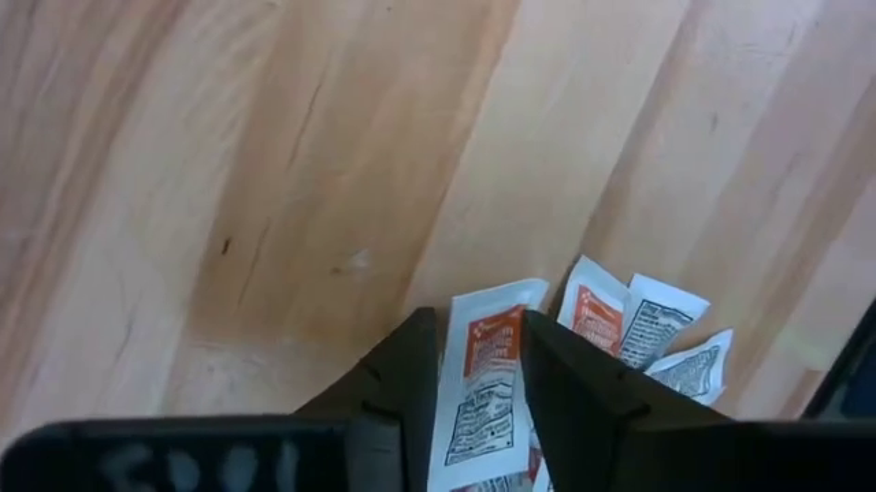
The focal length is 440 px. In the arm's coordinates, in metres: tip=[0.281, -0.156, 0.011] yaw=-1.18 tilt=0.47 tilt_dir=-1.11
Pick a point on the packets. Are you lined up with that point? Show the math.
Packets: at (482, 390)
Where the gripper would land: (473, 320)
Gap right in the image ≈ 0.004 m
Gap up in the image ≈ -0.022 m
Image right, in the arm's axes = (cos(yaw), sin(yaw)) = (cos(-1.18), sin(-1.18)) = (0.381, -0.925)
Image up, in the arm's axes = (-sin(yaw), cos(yaw)) = (0.925, 0.381)
Move = gap right · image right + gap up · image up = 0.004 · (0.381, -0.925) + (-0.022) · (0.925, 0.381) = (-0.019, -0.012) m
New position = tip + move = (0.281, -0.156) + (-0.019, -0.012) = (0.262, -0.168) m
Length of the move = √((-0.019)² + (-0.012)²) = 0.022 m
Lined up (within 0.02 m)? 0.022 ≥ 0.02, so no
